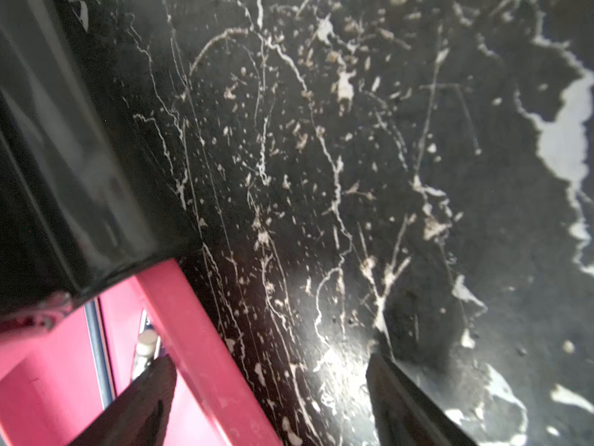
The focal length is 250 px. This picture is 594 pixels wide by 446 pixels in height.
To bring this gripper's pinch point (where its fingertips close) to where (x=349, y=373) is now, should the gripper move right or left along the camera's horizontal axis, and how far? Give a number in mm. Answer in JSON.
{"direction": "right", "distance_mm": 32}

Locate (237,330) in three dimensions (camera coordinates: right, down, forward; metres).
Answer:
(-0.031, 0.052, 0.126)

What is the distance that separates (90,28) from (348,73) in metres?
0.153

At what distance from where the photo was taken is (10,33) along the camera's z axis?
0.242 ft

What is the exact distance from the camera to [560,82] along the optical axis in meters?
0.084

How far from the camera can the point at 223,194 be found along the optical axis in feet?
0.395

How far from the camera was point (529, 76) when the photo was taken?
0.282ft

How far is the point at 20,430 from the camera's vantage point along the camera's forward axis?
0.431 feet

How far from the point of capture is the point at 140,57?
126 millimetres

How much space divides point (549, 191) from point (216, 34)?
0.457 ft

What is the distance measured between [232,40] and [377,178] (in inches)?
3.40

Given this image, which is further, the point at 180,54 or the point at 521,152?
the point at 180,54

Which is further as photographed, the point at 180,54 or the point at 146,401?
the point at 180,54

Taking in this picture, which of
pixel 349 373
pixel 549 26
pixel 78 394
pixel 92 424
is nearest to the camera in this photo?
pixel 92 424

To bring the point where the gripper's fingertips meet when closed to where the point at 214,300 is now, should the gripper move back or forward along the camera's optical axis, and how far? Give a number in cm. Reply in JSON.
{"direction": "forward", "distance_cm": 3.4}

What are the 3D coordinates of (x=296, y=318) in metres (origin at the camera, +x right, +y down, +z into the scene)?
(-0.001, 0.041, 0.116)

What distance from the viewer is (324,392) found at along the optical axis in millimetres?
116

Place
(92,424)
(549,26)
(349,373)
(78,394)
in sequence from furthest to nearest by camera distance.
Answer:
1. (78,394)
2. (349,373)
3. (549,26)
4. (92,424)

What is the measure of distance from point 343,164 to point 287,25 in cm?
5.8

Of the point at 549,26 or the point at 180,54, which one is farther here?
the point at 180,54

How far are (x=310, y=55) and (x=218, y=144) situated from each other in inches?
2.12

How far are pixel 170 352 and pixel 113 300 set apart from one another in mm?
82

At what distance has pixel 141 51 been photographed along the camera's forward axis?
0.412 ft

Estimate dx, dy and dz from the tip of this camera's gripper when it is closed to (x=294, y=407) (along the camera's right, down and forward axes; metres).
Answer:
(0.008, 0.032, 0.027)

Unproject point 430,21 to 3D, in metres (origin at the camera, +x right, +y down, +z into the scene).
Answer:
(0.045, -0.064, 0.091)

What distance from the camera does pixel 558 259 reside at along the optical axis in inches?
3.49

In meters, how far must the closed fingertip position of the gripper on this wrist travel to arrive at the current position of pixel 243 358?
0.041
